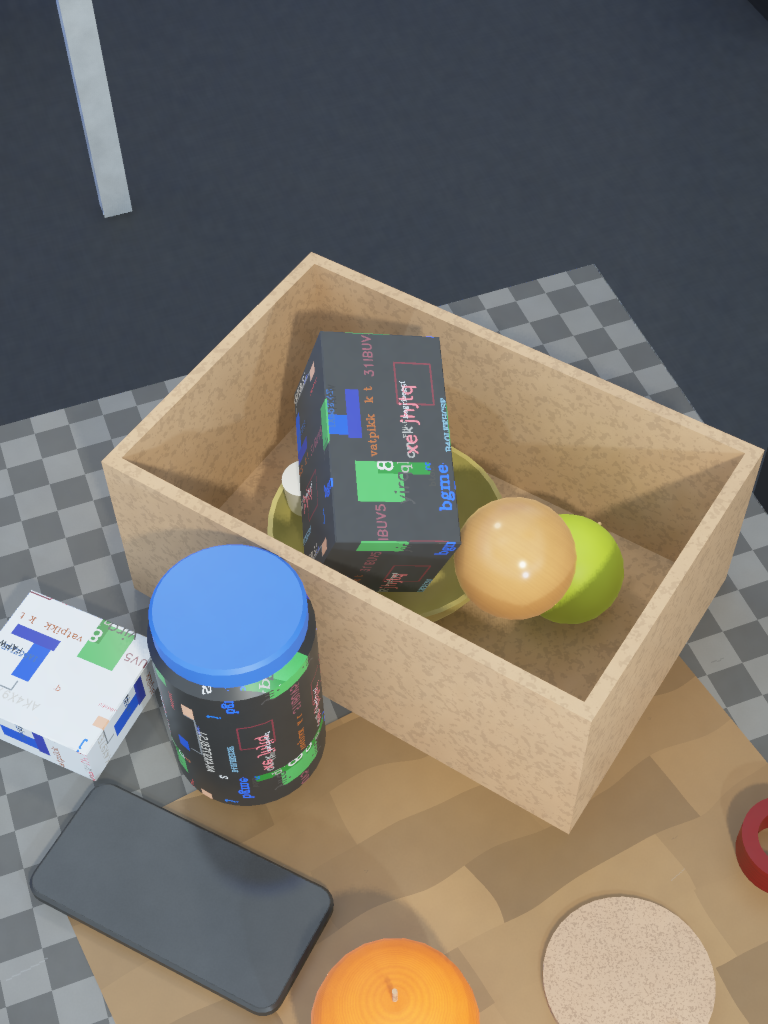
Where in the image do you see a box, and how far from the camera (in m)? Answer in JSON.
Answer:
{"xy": [376, 459], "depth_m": 0.766}

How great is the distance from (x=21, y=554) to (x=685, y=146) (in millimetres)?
1533

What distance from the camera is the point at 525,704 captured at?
69.6 cm

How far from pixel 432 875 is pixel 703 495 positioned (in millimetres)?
263

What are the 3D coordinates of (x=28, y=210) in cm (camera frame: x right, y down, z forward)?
(-51.5, -43.7, 206.6)

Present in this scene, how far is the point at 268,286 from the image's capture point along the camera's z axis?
1.960 m

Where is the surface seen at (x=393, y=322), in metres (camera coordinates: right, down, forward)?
(0.006, -0.115, 0.867)

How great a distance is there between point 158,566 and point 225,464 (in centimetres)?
9.0

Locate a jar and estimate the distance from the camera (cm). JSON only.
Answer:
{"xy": [238, 673], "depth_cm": 67.4}

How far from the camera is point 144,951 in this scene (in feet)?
2.368

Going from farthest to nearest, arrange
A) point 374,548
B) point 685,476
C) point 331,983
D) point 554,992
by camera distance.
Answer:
point 685,476
point 374,548
point 554,992
point 331,983

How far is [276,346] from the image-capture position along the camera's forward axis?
875mm

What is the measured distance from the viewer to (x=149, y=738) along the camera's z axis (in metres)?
0.807

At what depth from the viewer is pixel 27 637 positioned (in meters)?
0.813

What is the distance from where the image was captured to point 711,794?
78.0 cm

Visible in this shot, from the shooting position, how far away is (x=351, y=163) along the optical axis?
83.57 inches

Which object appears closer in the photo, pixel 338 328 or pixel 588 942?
pixel 588 942

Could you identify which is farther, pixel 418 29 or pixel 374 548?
pixel 418 29

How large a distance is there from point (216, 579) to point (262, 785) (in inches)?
4.88
